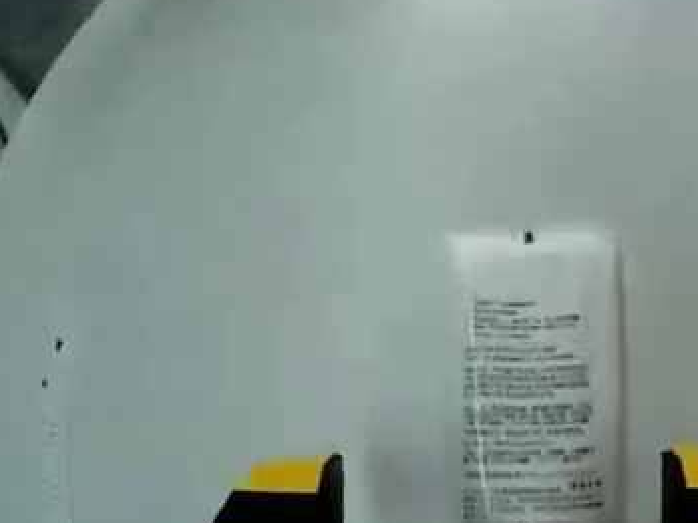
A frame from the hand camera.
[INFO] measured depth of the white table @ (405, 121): 8 inches
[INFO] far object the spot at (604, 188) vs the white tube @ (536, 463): the spot at (604, 188)
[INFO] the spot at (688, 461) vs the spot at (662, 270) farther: the spot at (662, 270)
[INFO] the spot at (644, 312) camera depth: 5 inches
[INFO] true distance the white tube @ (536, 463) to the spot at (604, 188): 4 inches
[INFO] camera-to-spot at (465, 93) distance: 7 inches
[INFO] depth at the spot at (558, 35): 7 inches
